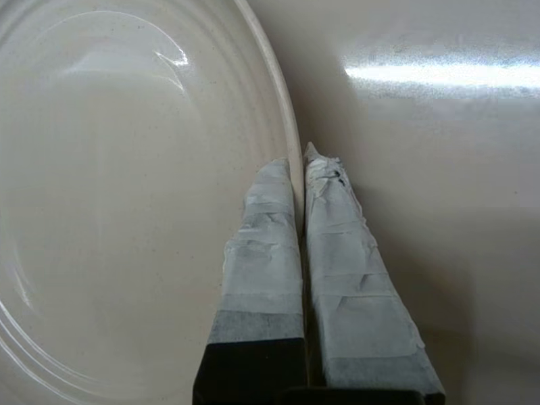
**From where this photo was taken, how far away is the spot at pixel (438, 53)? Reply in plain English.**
14 cm from the camera.

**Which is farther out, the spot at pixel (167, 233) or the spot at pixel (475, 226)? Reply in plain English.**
That would be the spot at pixel (167, 233).

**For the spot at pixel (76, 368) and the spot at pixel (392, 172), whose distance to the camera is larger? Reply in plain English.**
The spot at pixel (76, 368) is deeper.

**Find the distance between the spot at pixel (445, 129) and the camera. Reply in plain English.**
It's roughly 14 cm from the lens.

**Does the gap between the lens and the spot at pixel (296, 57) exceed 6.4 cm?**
yep

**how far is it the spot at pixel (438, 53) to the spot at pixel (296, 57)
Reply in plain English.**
Roughly 5 cm in a straight line.

